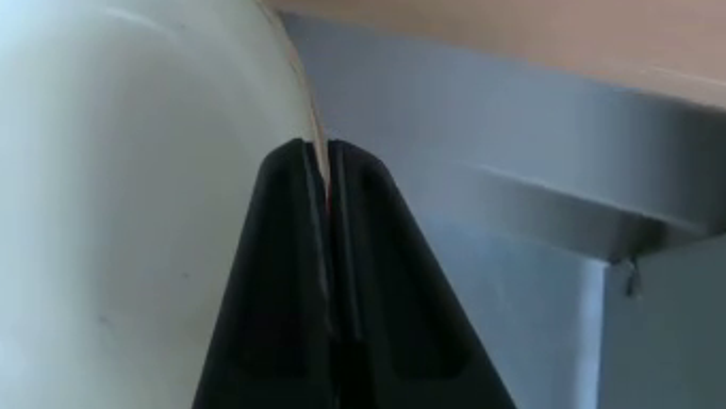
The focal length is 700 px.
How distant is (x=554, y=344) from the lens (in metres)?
0.957

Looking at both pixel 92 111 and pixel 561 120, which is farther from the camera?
pixel 561 120

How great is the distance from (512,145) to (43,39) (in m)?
0.437

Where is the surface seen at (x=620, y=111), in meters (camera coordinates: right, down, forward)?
(0.193, -0.071, 0.558)

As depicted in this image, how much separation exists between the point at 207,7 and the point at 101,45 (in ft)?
0.103

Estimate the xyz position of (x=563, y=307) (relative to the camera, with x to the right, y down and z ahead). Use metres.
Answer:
(0.257, 0.135, 0.963)

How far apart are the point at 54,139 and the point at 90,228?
24mm

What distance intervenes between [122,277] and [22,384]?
3.7 cm

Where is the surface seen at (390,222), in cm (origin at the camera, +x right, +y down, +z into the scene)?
(0.4, 0.3, 10.9)

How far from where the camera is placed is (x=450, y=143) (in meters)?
0.559

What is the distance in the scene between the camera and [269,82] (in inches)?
5.70

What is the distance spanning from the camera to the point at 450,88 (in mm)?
563

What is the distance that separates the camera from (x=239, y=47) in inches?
5.89

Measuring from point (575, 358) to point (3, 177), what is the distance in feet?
2.918

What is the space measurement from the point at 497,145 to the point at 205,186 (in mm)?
424

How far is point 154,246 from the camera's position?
16.1 centimetres

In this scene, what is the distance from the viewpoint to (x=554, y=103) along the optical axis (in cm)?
55.9

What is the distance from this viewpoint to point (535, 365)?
955mm

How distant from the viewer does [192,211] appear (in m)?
0.159

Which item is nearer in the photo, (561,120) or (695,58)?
(695,58)
